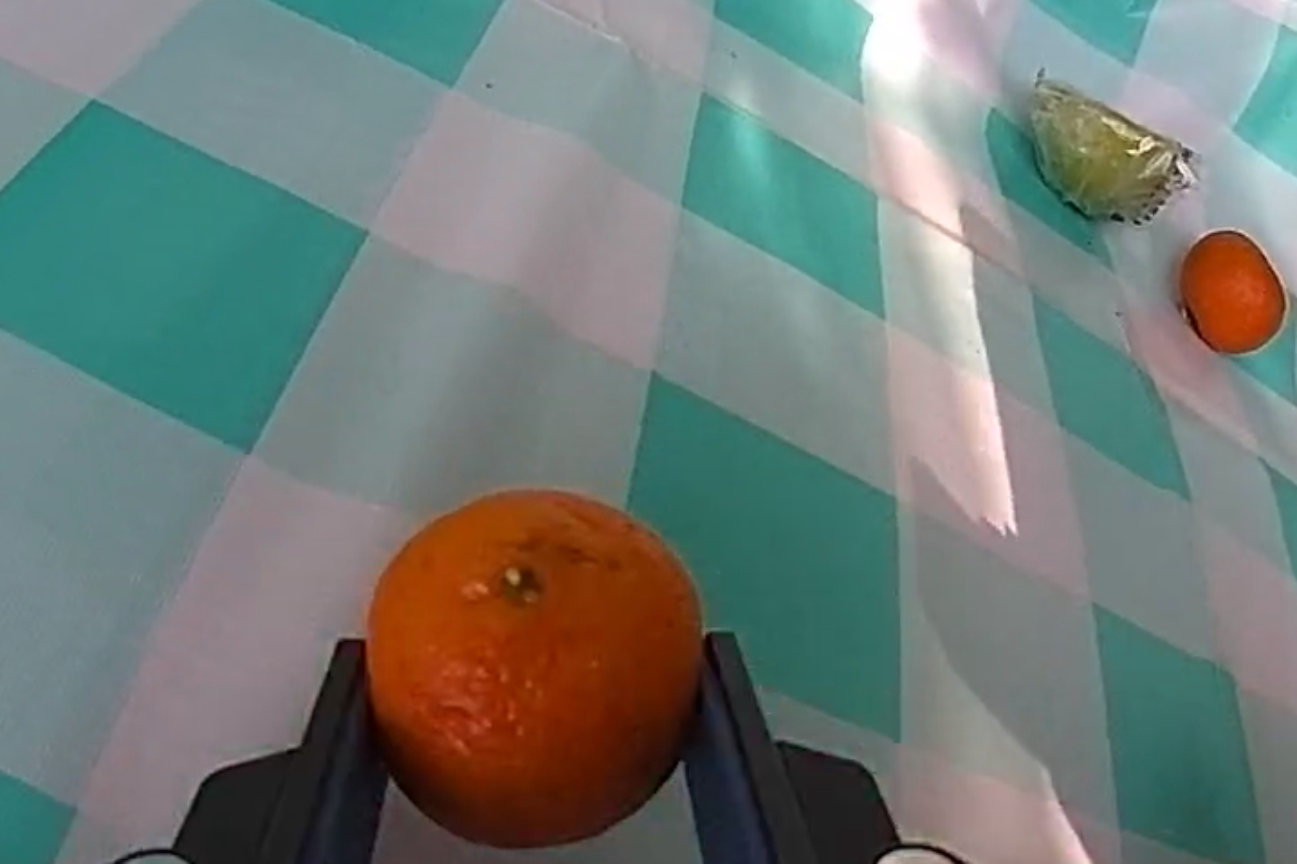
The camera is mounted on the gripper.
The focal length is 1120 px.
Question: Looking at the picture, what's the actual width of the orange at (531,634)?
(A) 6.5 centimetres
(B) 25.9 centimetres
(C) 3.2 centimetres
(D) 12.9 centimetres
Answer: C

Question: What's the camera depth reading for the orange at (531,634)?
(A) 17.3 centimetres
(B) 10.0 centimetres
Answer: B

